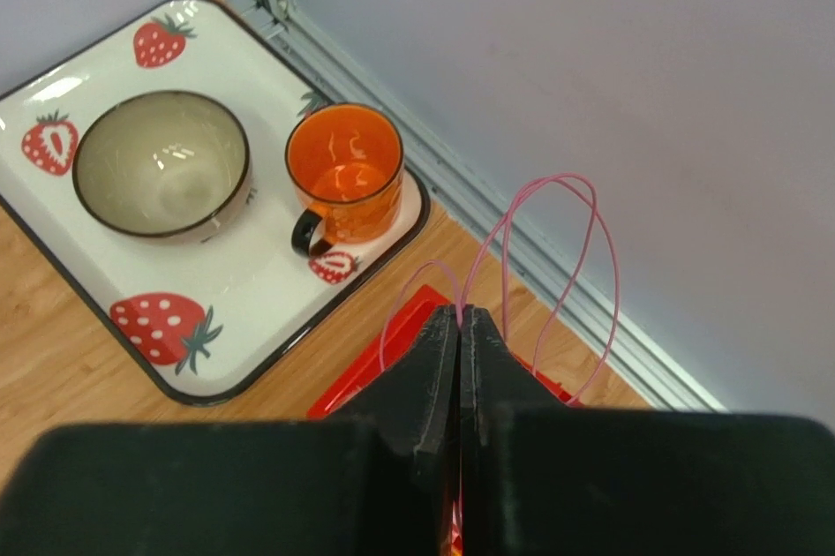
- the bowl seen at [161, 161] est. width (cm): 12.9
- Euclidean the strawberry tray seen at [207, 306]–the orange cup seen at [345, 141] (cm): 17.4
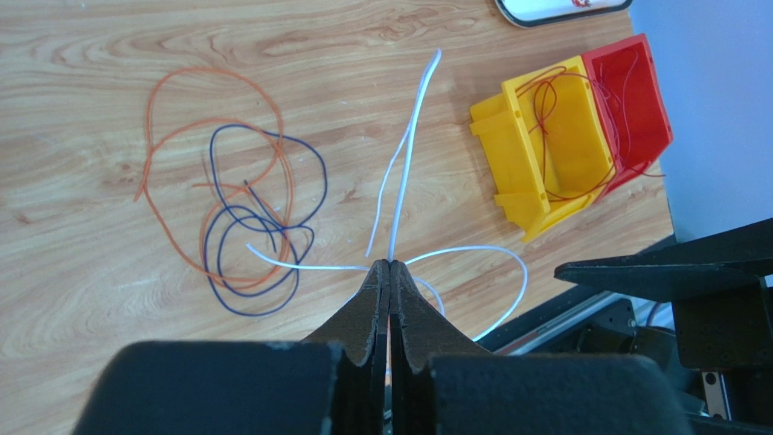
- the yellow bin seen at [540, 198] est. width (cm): 13.0
